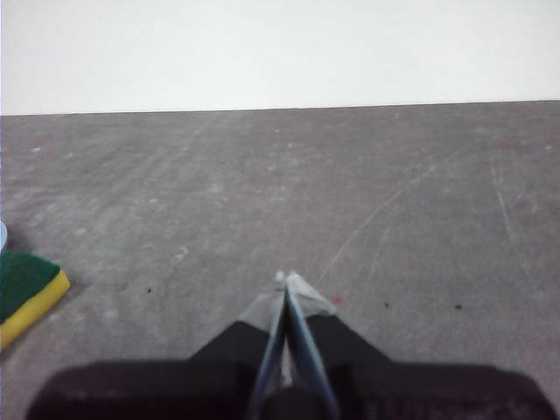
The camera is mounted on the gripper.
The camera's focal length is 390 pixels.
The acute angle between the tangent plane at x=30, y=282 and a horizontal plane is 26 deg.
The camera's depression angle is 31 deg.
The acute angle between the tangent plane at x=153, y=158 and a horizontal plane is 0 deg.
